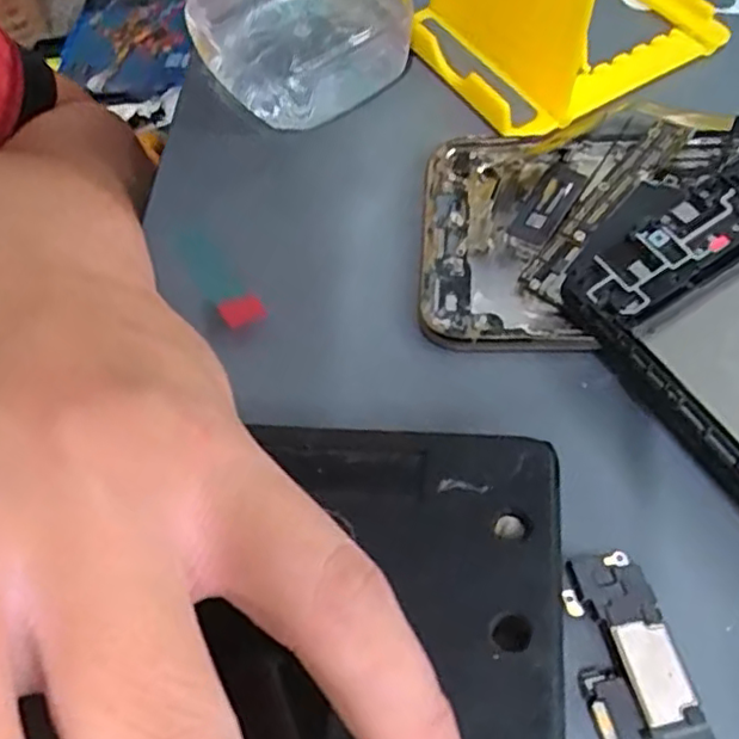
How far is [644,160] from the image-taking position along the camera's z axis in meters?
0.195

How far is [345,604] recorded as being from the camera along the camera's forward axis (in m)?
0.104

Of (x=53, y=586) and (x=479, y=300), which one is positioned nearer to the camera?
(x=53, y=586)

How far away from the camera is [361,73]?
0.238 meters

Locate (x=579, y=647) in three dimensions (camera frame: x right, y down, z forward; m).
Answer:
(0.041, 0.054, 0.139)

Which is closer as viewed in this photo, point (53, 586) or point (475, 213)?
point (53, 586)

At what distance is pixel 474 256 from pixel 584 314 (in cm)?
3.8

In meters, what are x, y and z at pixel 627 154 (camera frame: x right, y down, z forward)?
(0.069, -0.057, 0.197)

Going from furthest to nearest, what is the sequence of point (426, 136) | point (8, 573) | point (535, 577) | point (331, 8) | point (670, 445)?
point (331, 8)
point (426, 136)
point (670, 445)
point (535, 577)
point (8, 573)

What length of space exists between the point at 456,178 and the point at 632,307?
0.222ft

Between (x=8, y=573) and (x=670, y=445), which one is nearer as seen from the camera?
(x=8, y=573)

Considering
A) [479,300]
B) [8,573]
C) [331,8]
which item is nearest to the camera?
[8,573]

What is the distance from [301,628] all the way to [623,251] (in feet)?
0.395

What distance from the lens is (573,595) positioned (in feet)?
0.463

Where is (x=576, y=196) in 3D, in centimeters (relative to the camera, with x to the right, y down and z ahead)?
(5.5, -4.6, 19.6)

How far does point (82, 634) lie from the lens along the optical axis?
93 mm

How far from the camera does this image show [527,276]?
0.612 ft

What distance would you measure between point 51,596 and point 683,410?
0.122m

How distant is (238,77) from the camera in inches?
9.07

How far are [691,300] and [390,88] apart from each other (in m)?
0.122

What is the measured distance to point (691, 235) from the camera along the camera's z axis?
0.170 metres

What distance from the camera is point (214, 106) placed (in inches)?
9.53

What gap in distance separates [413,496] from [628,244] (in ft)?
0.271
